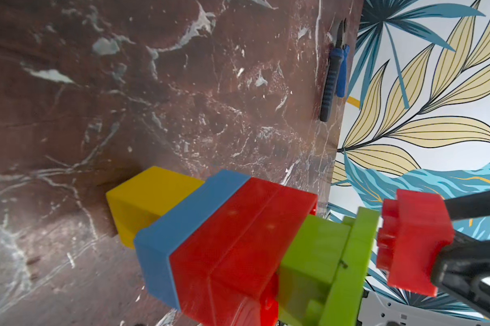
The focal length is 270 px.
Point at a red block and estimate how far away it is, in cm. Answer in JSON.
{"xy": [416, 232], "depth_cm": 10.8}
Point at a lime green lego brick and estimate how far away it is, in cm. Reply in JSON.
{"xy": [307, 267], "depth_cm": 9.6}
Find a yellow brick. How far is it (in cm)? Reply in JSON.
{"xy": [153, 191], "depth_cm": 13.8}
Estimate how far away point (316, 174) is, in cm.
56.3
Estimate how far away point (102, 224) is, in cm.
14.4
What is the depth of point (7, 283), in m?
0.111
